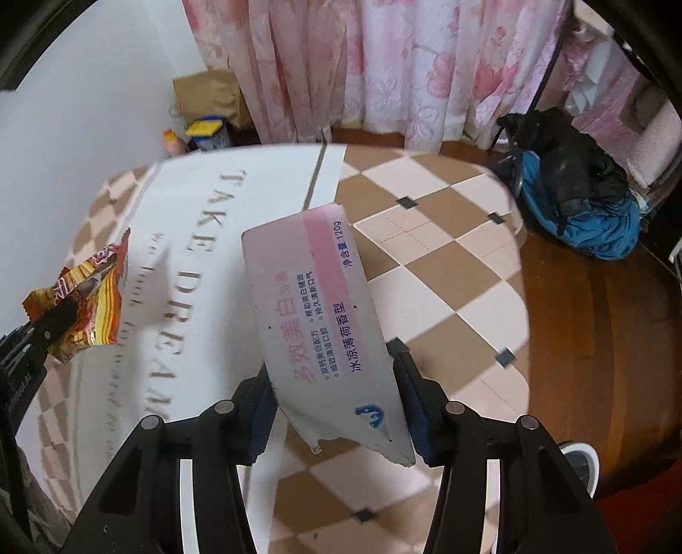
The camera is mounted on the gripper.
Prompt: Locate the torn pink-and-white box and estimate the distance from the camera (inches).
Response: (323, 315), 3.9 inches

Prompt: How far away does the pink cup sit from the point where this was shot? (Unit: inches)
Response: Not in frame

